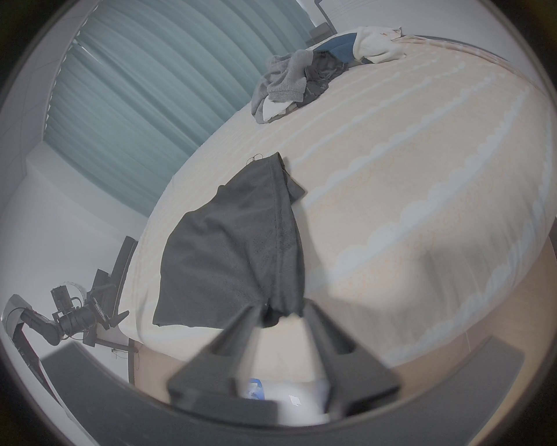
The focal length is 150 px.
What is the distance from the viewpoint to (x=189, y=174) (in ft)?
2.233

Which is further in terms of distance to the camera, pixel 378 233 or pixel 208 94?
pixel 208 94

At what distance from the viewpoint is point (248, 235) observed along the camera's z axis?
17.7cm

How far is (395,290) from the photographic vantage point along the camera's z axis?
0.075 m

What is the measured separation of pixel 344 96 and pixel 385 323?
1.146ft

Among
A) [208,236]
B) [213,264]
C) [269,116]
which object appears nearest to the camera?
[213,264]

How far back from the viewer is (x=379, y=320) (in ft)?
0.241

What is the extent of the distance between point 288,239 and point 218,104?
165.8cm

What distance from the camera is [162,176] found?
1.612 metres

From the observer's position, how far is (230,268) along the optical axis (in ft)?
0.548

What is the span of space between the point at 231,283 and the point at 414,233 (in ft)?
0.568

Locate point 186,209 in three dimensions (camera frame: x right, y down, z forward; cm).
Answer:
(-27.0, -4.0, 39.8)

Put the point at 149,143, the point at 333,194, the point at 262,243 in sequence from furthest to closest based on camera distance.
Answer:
the point at 149,143, the point at 262,243, the point at 333,194

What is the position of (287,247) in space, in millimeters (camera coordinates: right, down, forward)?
(8, 22, 138)

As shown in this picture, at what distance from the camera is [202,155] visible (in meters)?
0.758

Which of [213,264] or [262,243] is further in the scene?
[213,264]

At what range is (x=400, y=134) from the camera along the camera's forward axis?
12.0cm

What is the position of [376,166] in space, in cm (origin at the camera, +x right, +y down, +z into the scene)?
(9.3, -5.4, 12.3)

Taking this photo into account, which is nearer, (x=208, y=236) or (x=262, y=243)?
(x=262, y=243)

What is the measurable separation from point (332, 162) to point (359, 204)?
0.220 ft

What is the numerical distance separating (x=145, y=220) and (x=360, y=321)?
294.7cm

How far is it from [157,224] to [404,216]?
88.4 centimetres

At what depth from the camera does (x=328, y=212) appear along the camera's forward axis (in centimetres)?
13.1
